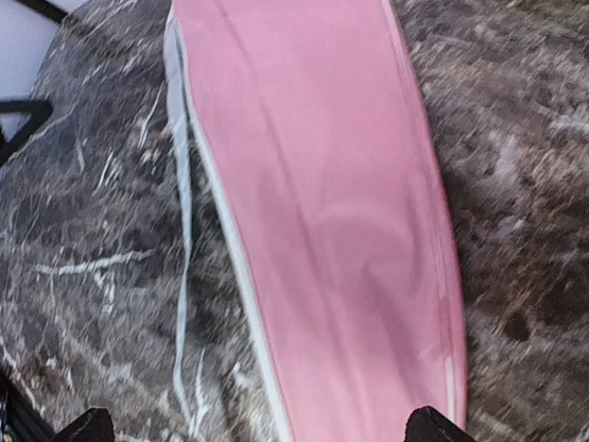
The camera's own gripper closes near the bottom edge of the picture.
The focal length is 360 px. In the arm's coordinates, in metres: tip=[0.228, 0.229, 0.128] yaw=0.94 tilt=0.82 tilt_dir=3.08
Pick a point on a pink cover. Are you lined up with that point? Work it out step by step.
Pink cover: at (309, 112)
Going straight down, the gripper lands at: (359, 380)
Error right in the image ~ -0.020 m
Error up in the image ~ 0.163 m
Image right, in the arm's axes = (cos(yaw), sin(yaw)) = (cos(0.94), sin(0.94)) = (0.590, 0.808)
Image up, in the arm's axes = (-sin(yaw), cos(yaw)) = (-0.808, 0.590)
Move = error right * image right + error up * image up = -0.020 * (0.590, 0.808) + 0.163 * (-0.808, 0.590) = (-0.144, 0.080) m
New position = tip + move = (0.228, 0.229) + (-0.144, 0.080) = (0.084, 0.309) m
Length of the move = sqrt((-0.144)**2 + 0.080**2) = 0.165 m
Lined up (within 0.02 m)? 0.165 >= 0.02, so no
